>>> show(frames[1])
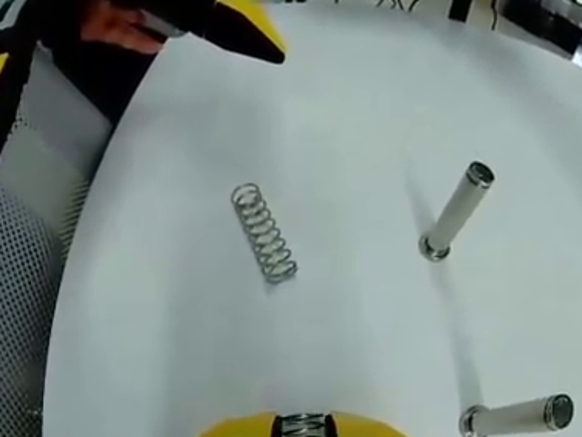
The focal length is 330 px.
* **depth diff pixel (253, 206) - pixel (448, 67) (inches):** -4.8
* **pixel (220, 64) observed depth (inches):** 10.8
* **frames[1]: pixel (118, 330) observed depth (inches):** 5.1
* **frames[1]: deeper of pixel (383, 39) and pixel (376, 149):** pixel (383, 39)
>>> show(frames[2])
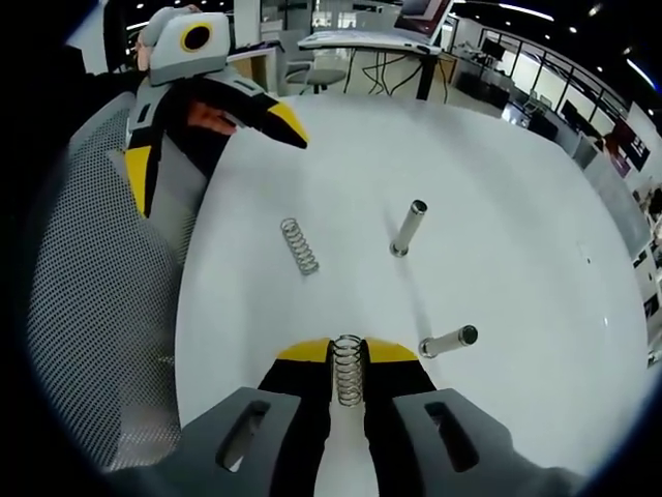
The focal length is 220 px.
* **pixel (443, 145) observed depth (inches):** 12.1
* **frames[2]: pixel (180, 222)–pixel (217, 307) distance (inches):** 4.4
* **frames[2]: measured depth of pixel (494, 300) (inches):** 6.5
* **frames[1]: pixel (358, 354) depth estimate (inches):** 5.0
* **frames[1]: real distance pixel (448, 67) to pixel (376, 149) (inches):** 7.2
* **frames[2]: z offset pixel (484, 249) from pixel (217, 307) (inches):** 1.7
